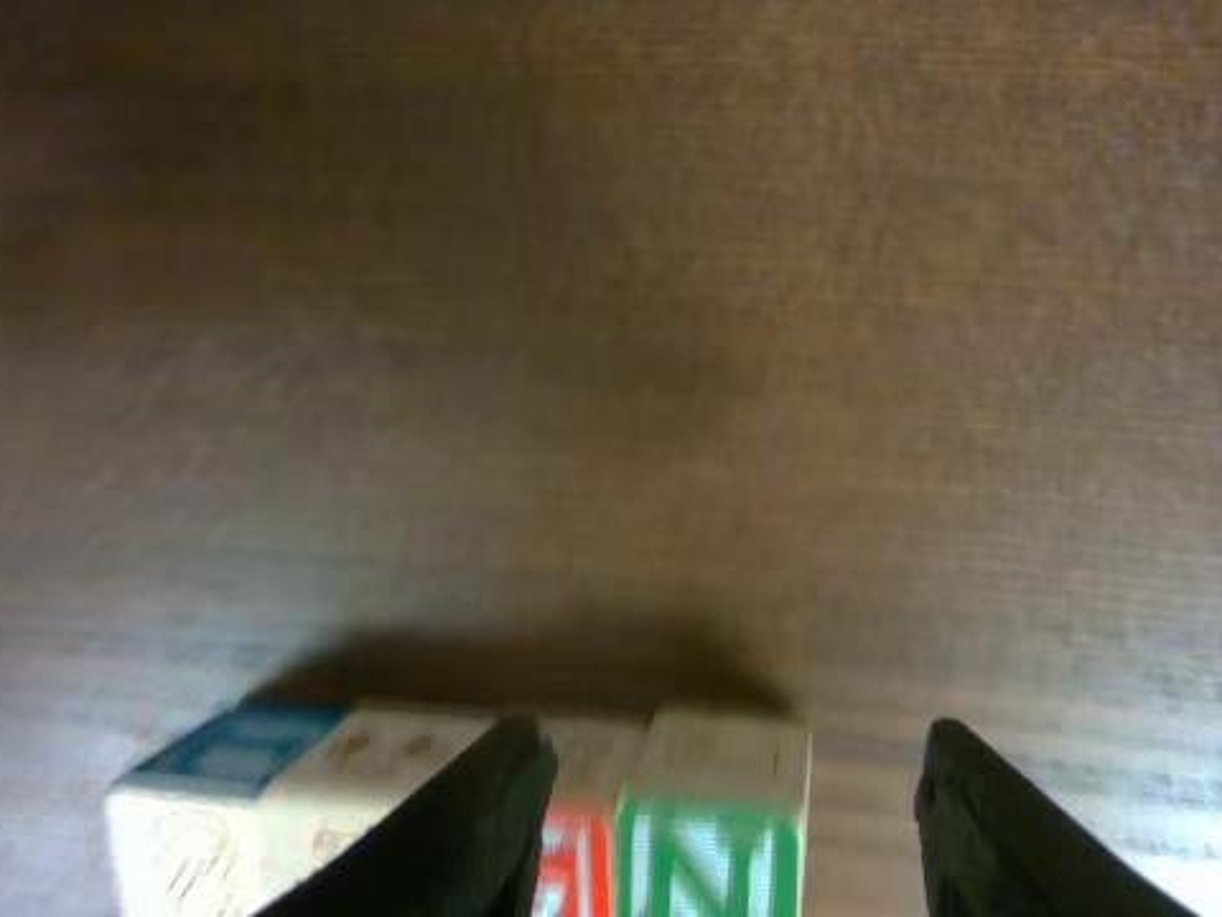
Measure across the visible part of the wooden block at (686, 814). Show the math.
Physical size ≈ 2.9 cm
Edges: (622, 811), (805, 821)
Apparent size = sqrt((805 - 622)^2 + (821 - 811)^2) = 183 px
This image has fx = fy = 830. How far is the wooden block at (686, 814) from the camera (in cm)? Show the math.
Depth = focal length * physical size / apparent size = 830 * 2.9 / 183 = 13.2 cm
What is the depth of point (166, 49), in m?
0.154
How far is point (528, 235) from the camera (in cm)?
14.9
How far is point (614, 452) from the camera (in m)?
0.153
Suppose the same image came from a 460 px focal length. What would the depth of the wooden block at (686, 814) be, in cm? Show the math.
Depth = focal length * physical size / apparent size = 460 * 2.9 / 183 = 7.3 cm
